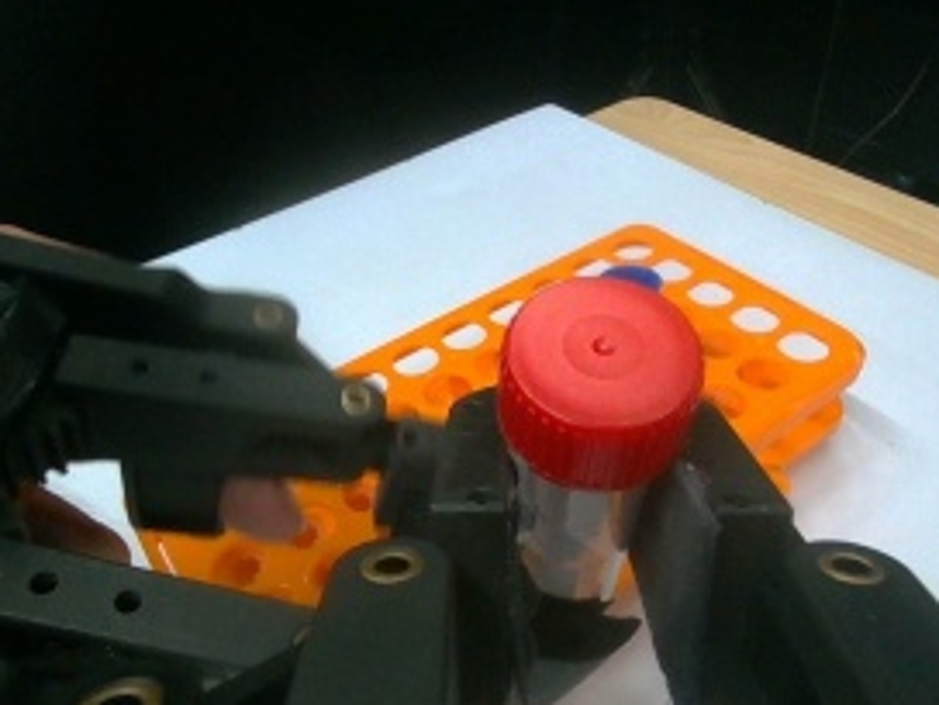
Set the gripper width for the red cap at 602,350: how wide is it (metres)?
0.017 metres
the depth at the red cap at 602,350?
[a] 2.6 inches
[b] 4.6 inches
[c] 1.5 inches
a
